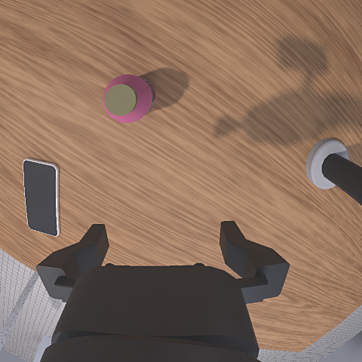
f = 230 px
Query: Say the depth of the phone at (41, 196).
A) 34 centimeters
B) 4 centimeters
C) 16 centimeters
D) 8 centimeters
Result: A) 34 centimeters
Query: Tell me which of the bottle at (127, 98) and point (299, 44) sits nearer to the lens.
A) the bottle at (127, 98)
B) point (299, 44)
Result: A) the bottle at (127, 98)
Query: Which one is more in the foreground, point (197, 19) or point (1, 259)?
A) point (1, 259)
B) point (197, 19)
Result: B) point (197, 19)
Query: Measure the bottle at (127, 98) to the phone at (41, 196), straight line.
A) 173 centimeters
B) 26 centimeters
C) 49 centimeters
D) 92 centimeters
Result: B) 26 centimeters
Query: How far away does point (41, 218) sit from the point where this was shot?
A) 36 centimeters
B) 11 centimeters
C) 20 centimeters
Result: A) 36 centimeters
